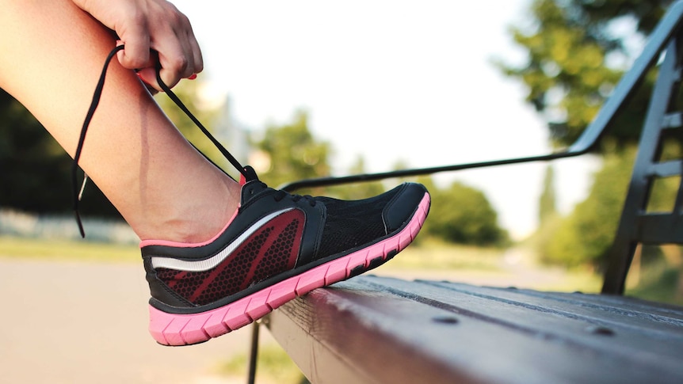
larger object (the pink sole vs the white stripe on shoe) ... the pink sole
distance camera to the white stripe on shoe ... 754 mm
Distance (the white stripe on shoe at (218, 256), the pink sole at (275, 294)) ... 63 mm
